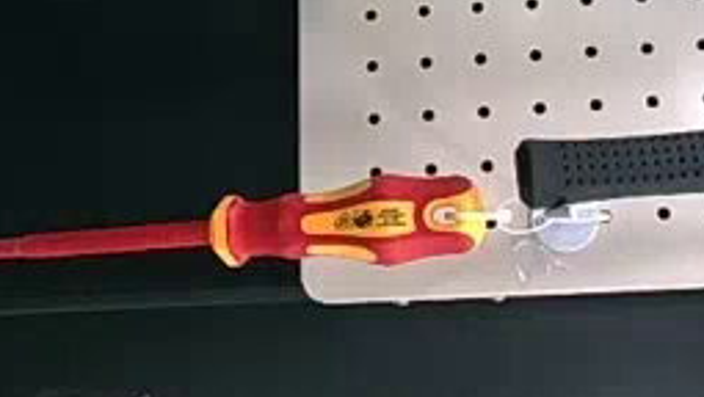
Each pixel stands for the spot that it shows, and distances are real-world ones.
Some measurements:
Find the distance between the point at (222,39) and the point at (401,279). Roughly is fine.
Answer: Going straight from the point at (222,39) to the point at (401,279) covers 7 inches.
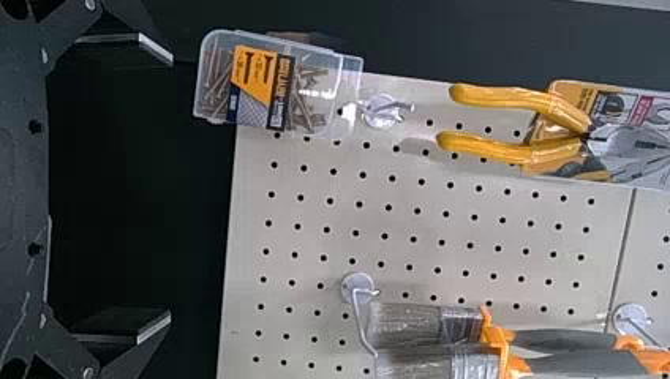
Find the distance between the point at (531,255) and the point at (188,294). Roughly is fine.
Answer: Going straight from the point at (531,255) to the point at (188,294) covers 14 inches.
